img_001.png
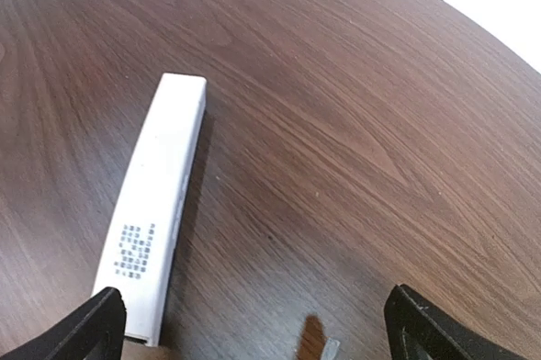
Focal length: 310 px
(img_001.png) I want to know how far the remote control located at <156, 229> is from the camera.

5 in

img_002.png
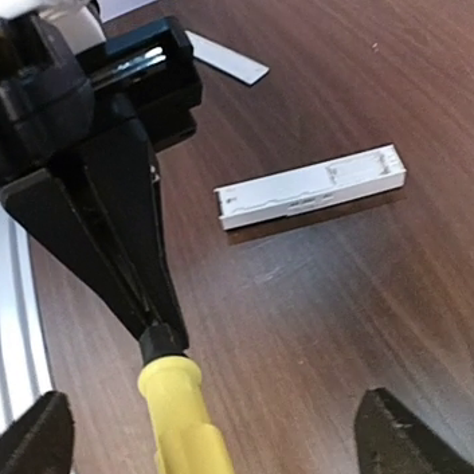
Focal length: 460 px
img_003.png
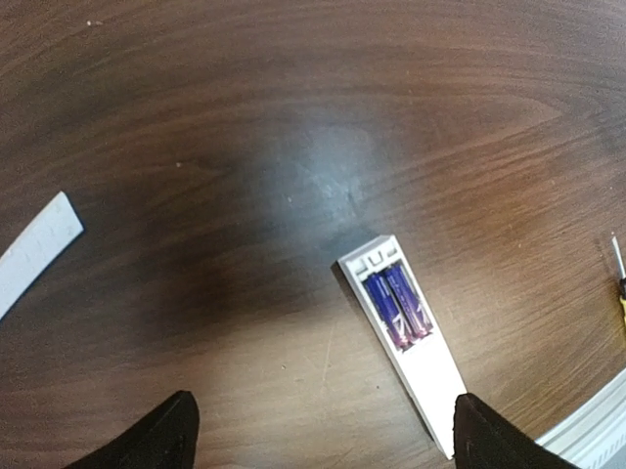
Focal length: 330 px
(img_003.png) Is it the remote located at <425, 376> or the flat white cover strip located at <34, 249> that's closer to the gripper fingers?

the remote

